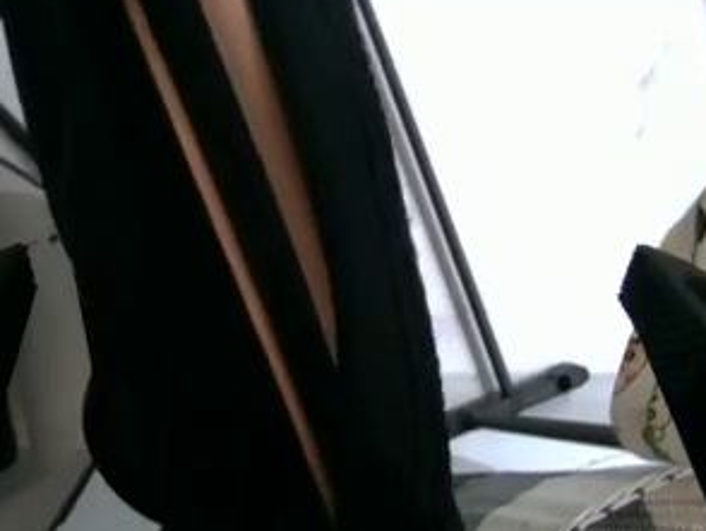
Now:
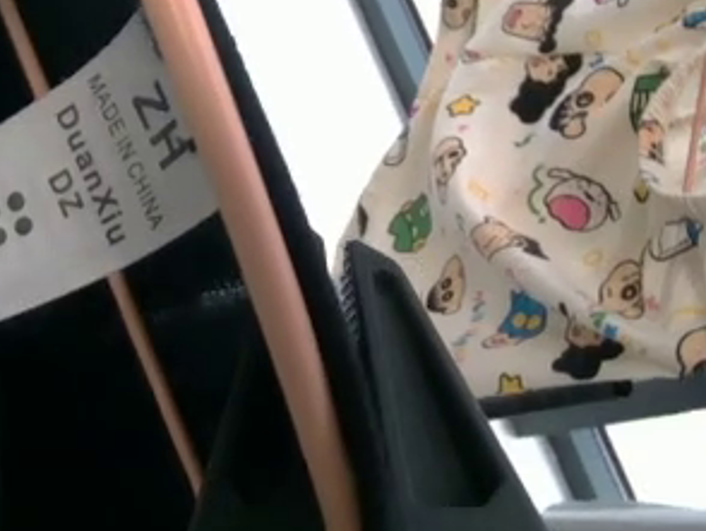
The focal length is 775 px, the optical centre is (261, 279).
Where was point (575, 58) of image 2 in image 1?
out of view
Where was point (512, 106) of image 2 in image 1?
out of view
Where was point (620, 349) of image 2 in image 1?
out of view
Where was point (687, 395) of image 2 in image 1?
out of view
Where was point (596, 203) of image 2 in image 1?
out of view
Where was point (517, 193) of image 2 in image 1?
out of view
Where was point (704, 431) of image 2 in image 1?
out of view
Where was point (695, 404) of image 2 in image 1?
out of view
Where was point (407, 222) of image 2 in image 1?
out of view
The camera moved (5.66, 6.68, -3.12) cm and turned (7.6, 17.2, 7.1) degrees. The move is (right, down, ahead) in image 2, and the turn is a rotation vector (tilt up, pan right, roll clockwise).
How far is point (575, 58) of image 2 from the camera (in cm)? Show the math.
Same point in image 1: out of view, so can't triangulate
Depth by eye ≈ 53.6 cm
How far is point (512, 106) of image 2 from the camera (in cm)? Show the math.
Same point in image 1: out of view, so can't triangulate
Depth by eye ≈ 56.4 cm
